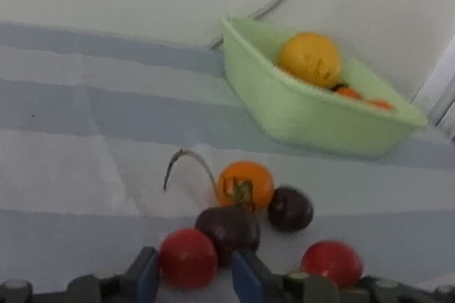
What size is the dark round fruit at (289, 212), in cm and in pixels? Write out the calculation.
True span ≈ 2.5 cm
Edge pixels: (282, 233), (299, 190)
Apparent span = √((299 − 282)² + (233 − 190)²) = 46 px
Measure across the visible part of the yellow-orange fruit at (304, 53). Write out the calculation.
True span ≈ 6.4 cm
Edge pixels: (284, 43), (342, 72)
Apparent span = √((342 − 284)² + (72 − 43)²) = 65 px
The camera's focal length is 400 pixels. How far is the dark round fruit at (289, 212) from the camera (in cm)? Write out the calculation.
Distance from the camera = focal length × true span / apparent span = 400 × 2.5 / 46 = 21.7 cm
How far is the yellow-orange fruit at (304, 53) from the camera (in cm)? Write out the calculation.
Distance from the camera = focal length × true span / apparent span = 400 × 6.4 / 65 = 39.4 cm
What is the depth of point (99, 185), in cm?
19.9
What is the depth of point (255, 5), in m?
0.42
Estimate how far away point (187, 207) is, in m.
0.21
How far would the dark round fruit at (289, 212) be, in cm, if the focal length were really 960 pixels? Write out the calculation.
Distance from the camera = focal length × true span / apparent span = 960 × 2.5 / 46 = 52.2 cm
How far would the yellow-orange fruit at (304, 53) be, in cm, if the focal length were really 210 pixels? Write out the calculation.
Distance from the camera = focal length × true span / apparent span = 210 × 6.4 / 65 = 20.7 cm
